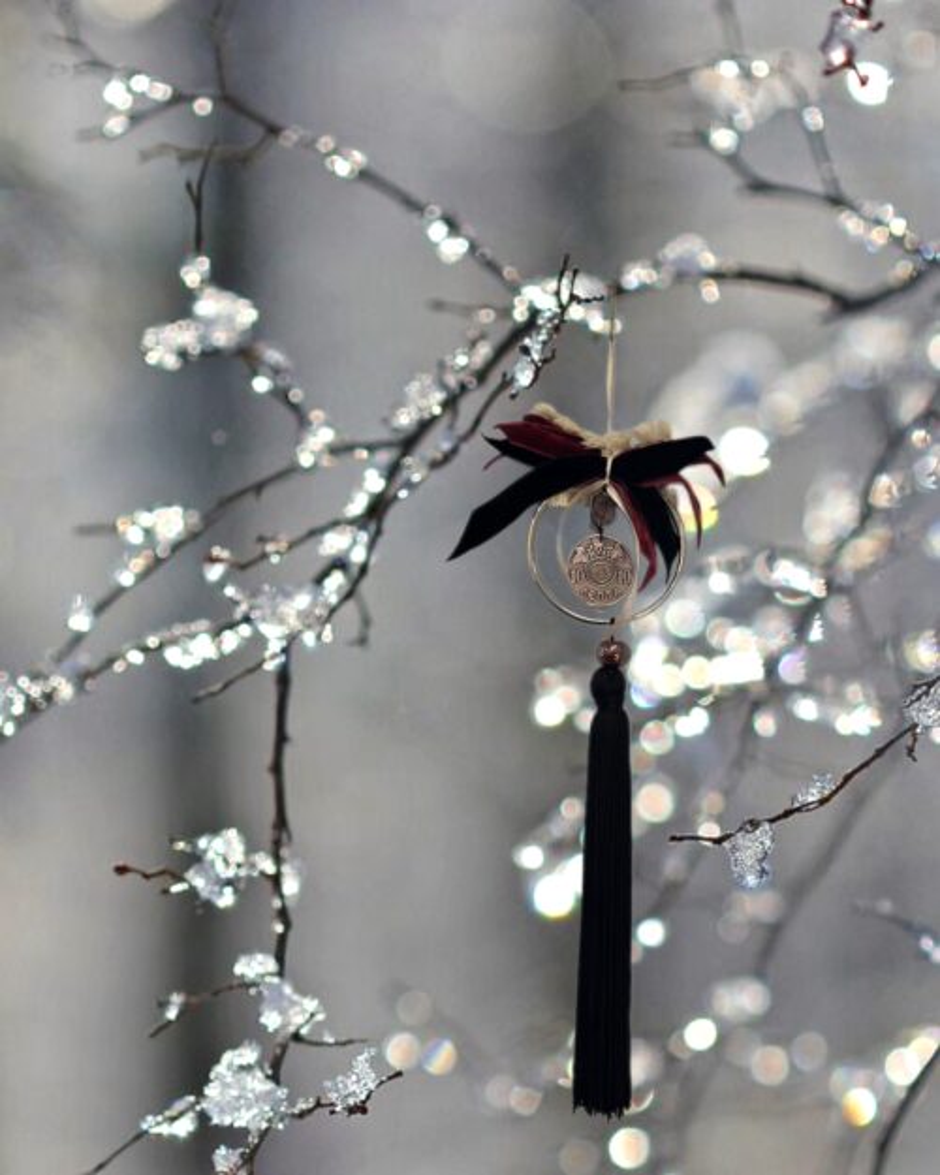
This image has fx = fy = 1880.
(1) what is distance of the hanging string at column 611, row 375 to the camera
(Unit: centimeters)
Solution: about 48.3 centimeters
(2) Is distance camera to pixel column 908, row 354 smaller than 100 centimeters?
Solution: yes
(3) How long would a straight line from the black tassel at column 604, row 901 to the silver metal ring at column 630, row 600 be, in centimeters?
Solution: about 7.9 centimeters
